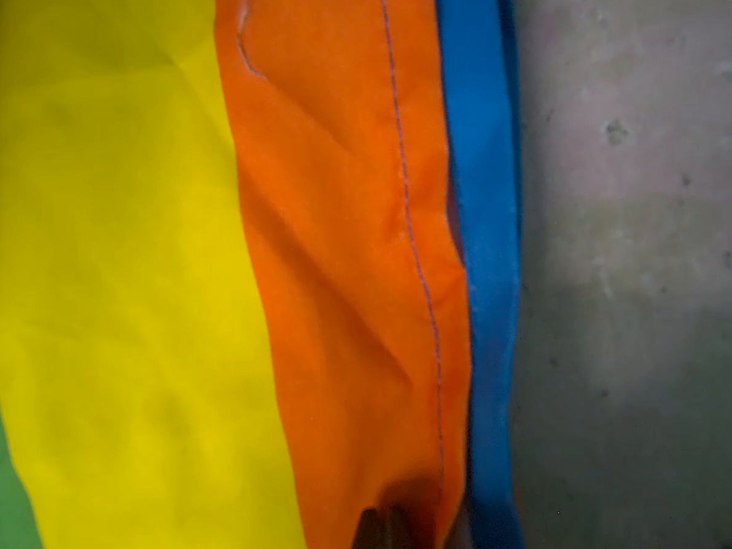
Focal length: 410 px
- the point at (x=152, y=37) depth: 10.5 centimeters.
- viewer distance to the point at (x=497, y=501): 8.5 centimeters.
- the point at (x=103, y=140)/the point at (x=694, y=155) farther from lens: The point at (x=103, y=140).
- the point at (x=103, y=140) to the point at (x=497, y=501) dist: 12.3 centimeters.
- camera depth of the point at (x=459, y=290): 8.7 centimeters.
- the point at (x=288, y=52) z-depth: 9.6 centimeters.
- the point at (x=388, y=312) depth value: 9.3 centimeters.
